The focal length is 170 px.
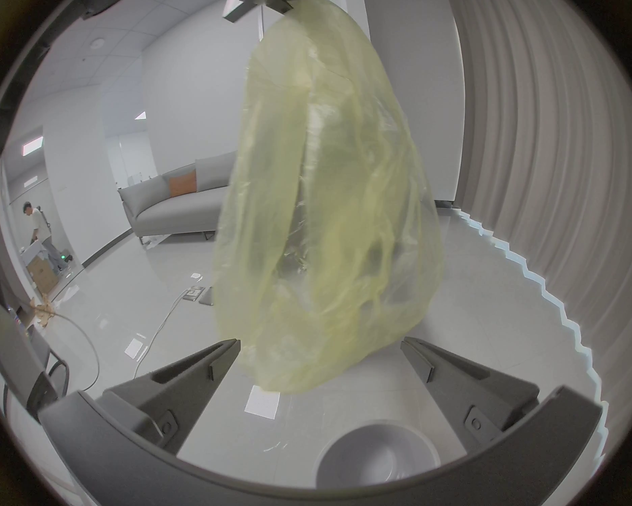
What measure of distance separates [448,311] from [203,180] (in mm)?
2362

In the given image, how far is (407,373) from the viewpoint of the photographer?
488mm

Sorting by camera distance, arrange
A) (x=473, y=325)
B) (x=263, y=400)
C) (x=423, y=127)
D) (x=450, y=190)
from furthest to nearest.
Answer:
(x=450, y=190)
(x=423, y=127)
(x=473, y=325)
(x=263, y=400)

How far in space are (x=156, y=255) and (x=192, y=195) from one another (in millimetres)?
756

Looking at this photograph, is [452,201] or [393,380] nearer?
[393,380]

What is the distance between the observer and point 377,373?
1.679ft

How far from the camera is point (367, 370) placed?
527 mm

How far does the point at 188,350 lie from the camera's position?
0.620m

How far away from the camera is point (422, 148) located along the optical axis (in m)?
1.494

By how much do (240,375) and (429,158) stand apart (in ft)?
7.580

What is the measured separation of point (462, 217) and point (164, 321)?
2.684 m

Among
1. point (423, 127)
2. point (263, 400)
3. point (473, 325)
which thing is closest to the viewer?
point (263, 400)

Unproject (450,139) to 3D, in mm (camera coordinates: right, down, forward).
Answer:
(1422, -1210, 1367)

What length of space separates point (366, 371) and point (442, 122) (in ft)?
7.304

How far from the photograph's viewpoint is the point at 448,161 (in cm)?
149.7

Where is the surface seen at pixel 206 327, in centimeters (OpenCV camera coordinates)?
(-53.3, 35.9, 73.4)

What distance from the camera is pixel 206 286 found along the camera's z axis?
996 mm

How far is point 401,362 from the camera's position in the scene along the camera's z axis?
0.526 meters

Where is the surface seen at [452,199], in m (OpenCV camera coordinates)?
(1.606, -0.635, 1.699)

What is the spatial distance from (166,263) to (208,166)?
42.93 inches

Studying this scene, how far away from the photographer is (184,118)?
1534mm

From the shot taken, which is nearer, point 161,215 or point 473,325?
point 473,325

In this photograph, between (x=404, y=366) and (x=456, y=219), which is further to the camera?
(x=456, y=219)
